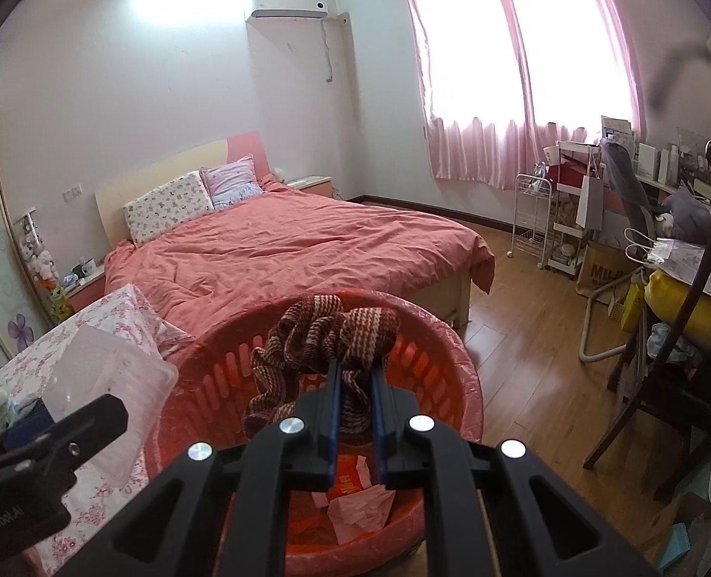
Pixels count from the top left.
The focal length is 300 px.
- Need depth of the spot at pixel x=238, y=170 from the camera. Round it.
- 7 ft
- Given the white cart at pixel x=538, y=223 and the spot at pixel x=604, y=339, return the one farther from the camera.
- The white cart at pixel x=538, y=223
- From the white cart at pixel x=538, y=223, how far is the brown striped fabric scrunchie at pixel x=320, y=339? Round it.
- 7 ft
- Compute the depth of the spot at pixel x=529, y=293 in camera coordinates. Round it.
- 5 ft
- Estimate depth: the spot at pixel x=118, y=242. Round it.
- 6 ft
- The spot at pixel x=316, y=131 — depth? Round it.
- 9 ft
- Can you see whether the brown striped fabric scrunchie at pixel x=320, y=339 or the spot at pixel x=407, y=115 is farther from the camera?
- The spot at pixel x=407, y=115
